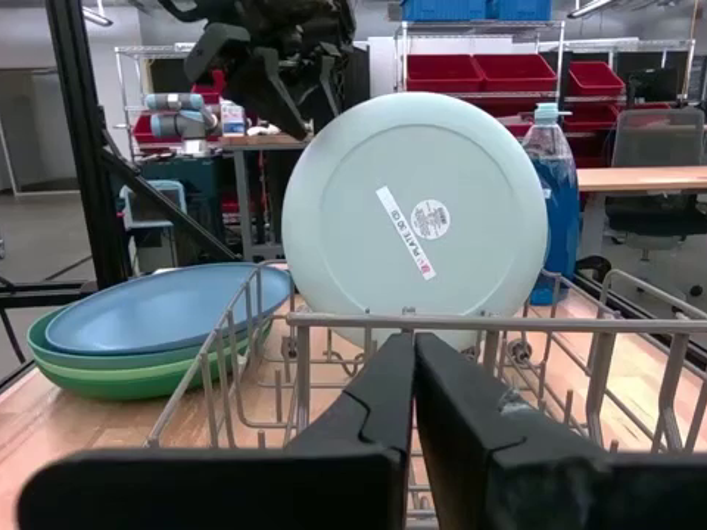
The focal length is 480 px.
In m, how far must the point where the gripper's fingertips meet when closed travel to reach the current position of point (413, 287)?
0.264

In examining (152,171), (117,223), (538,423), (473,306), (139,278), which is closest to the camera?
(538,423)

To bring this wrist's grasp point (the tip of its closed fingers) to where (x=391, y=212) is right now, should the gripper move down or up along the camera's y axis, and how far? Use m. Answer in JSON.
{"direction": "up", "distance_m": 0.060}

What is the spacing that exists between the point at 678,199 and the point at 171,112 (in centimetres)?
285.6

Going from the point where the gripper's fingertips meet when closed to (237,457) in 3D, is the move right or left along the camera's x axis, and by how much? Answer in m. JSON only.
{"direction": "left", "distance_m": 0.021}

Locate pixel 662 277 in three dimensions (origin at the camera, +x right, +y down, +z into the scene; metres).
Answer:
(1.819, 0.074, 2.772)

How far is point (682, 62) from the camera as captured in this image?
140.75 inches

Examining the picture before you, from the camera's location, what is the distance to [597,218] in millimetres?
2312

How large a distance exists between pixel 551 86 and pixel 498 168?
11.404 feet

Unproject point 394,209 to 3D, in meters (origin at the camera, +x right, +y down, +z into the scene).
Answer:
(0.032, -0.043, 0.376)

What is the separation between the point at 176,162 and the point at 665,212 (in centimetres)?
261.0

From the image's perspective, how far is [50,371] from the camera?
1.480ft

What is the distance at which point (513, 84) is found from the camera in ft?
11.064

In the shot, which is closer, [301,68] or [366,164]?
[366,164]

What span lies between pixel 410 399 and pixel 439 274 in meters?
0.306

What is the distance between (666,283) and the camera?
105.46 inches

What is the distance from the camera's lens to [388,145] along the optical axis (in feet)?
1.239

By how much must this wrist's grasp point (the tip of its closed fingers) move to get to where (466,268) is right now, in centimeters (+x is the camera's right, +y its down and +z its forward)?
(7.6, -1.6, 26.5)

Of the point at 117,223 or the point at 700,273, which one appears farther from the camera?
the point at 700,273

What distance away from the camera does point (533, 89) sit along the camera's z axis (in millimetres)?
3382

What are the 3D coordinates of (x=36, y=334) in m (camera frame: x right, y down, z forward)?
(-0.321, 0.071, 0.483)

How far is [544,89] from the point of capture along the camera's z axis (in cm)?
338.3

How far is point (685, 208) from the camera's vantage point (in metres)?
2.384

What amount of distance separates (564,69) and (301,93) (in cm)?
368.2

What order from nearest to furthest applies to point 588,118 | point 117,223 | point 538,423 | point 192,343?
point 538,423, point 192,343, point 117,223, point 588,118

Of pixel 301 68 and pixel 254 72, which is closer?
pixel 254 72

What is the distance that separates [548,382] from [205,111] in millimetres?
2788
